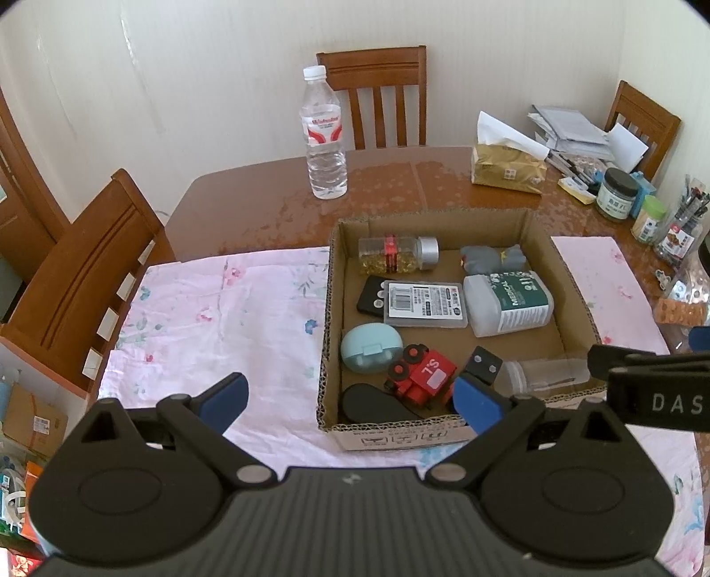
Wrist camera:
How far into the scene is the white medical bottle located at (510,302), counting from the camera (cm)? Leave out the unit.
28.7
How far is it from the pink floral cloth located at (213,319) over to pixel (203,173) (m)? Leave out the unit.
1.173
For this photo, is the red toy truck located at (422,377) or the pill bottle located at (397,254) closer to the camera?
red toy truck
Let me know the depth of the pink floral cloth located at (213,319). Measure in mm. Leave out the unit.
391
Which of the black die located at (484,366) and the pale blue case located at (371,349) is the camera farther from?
pale blue case
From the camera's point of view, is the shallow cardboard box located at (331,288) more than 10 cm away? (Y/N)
Y
